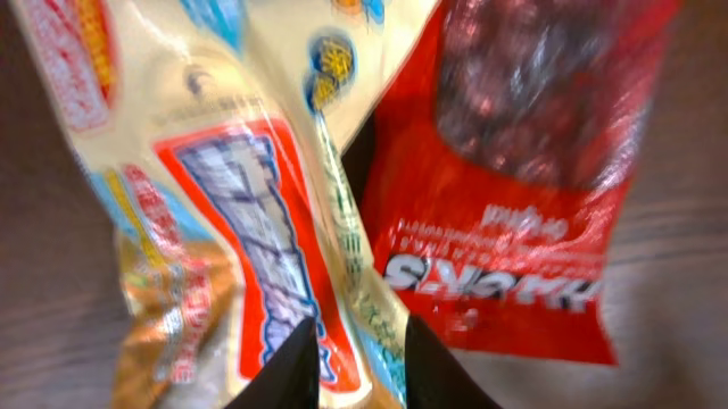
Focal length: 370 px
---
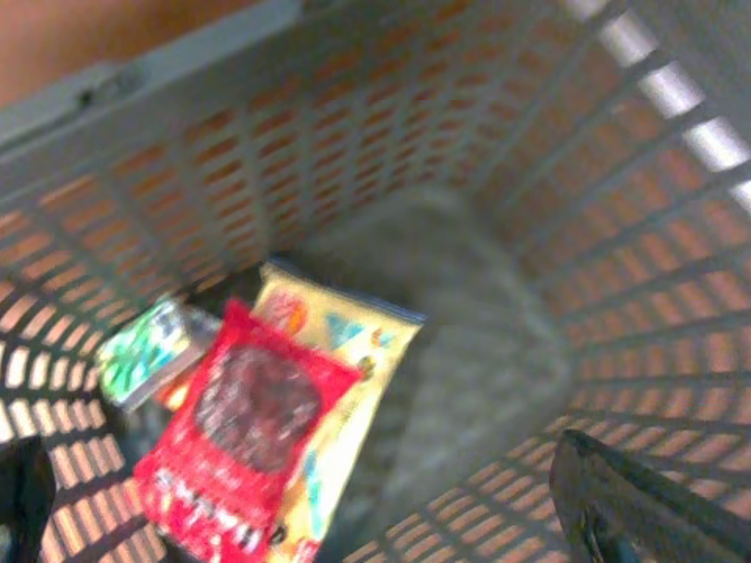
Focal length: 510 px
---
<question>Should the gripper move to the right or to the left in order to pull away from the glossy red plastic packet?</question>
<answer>Right.</answer>
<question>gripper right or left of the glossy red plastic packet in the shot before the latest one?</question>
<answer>Left.</answer>
